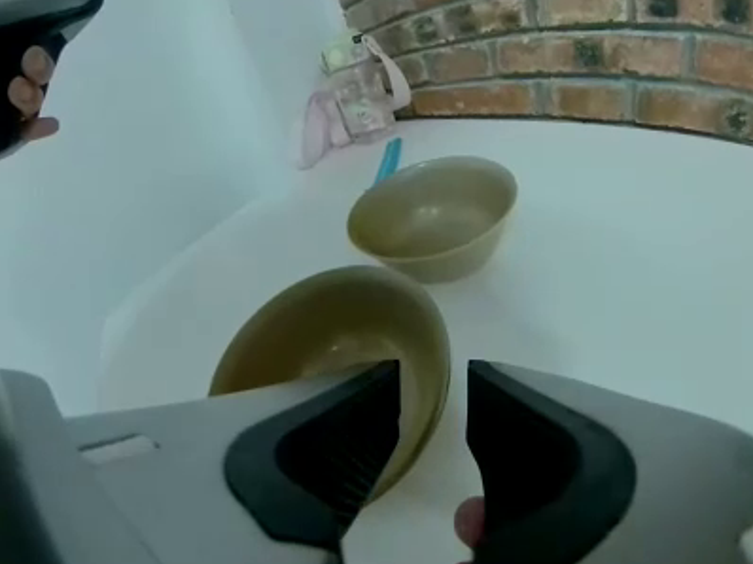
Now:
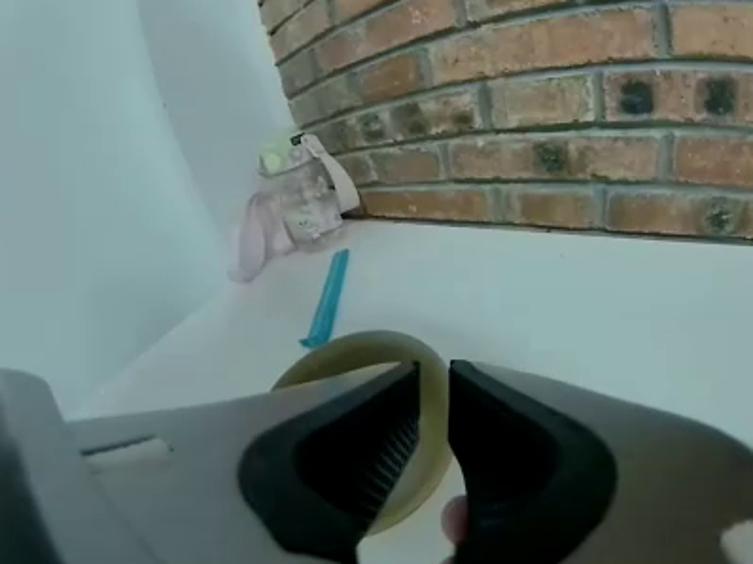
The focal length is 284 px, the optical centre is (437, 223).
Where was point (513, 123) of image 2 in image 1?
[555, 22]
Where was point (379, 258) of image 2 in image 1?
[430, 142]
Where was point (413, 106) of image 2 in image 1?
[465, 8]
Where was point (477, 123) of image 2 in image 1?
[523, 22]
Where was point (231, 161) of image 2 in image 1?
[293, 64]
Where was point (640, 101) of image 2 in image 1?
[666, 6]
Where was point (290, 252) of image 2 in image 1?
[347, 145]
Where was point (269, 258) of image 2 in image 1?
[328, 149]
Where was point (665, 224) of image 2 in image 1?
[687, 119]
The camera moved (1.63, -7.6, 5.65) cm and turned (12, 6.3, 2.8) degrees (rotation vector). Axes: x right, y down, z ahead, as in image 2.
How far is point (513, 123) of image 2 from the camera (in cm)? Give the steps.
Same point in image 1: (555, 22)
Lens distortion: too large to triangulate
Depth by eye ≈ 29.4 cm
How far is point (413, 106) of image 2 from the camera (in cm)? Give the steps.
Same point in image 1: (465, 8)
Lens distortion: too large to triangulate
Depth by eye ≈ 34.3 cm
